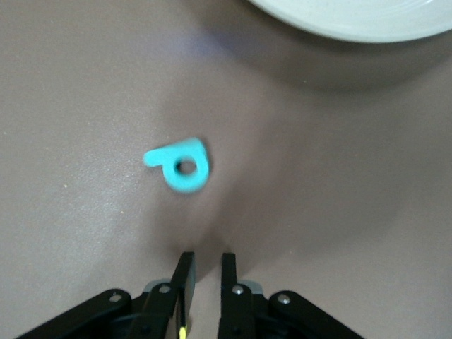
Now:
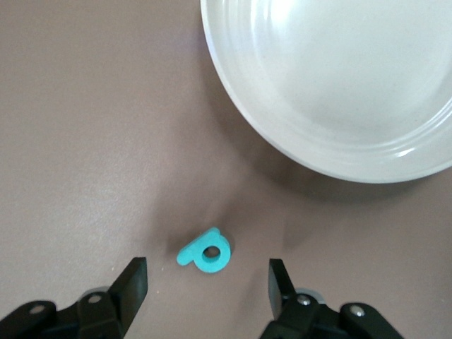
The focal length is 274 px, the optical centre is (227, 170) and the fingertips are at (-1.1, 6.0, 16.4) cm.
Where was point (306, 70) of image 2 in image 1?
out of view
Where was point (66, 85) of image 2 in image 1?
out of view
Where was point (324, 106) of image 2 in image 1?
out of view
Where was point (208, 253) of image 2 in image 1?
[182, 168]
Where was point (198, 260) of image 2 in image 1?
[168, 170]
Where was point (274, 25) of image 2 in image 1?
out of view
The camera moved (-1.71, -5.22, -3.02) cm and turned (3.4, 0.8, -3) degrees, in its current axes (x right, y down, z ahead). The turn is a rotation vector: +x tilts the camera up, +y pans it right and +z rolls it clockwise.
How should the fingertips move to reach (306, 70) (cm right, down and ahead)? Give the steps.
Match in image 1: out of view, so can't triangulate
Depth by eye ≈ 16.6 cm
Right of the camera = (x - centre x) * depth / focal length = (306 - 227) * 16.6 / 274 = 4.8 cm
Down from the camera = (y - centre y) * depth / focal length = (70 - 170) * 16.6 / 274 = -6.1 cm
From the fingertips = (right, down, depth) - fingertips = (4.8, -6.1, 16.6) - (-1.1, 6.0, 16.4) = (5.9, -12.1, 0.2) cm
Would the fingertips close on that exact spot? no
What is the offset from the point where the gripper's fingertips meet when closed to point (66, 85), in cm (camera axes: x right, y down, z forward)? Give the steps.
Match in image 1: out of view, so can't triangulate
Depth by eye ≈ 16.9 cm
Right of the camera = (x - centre x) * depth / focal length = (66 - 227) * 16.9 / 274 = -9.9 cm
Down from the camera = (y - centre y) * depth / focal length = (85 - 170) * 16.9 / 274 = -5.2 cm
From the fingertips = (right, down, depth) - fingertips = (-9.9, -5.2, 16.9) - (-1.1, 6.0, 16.4) = (-8.8, -11.2, 0.5) cm
Would the fingertips close on that exact spot? no
